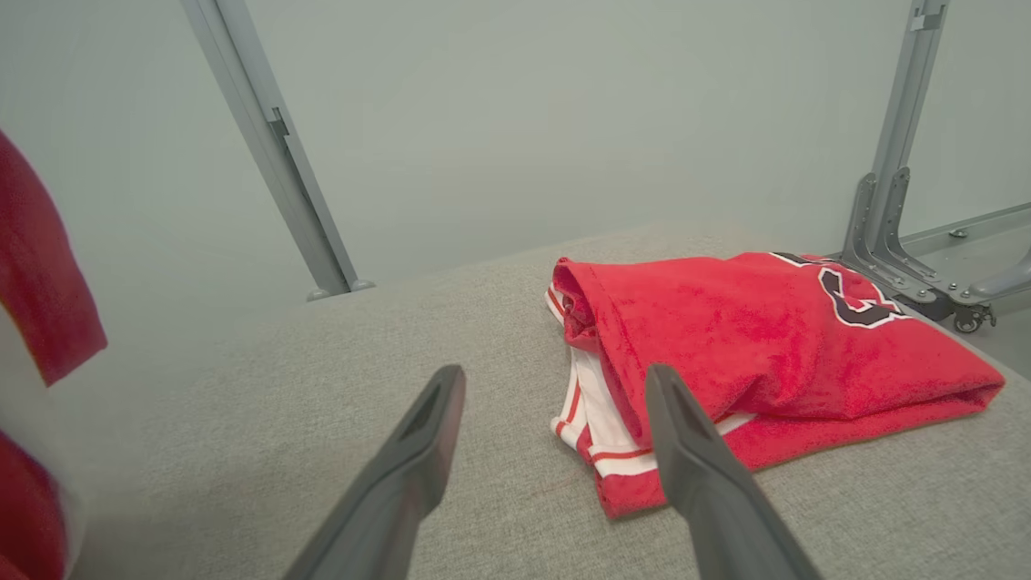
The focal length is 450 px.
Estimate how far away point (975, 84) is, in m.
0.766
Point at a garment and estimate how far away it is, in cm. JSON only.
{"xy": [816, 371], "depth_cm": 21.2}
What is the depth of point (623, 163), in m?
0.728
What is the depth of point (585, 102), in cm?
66.5
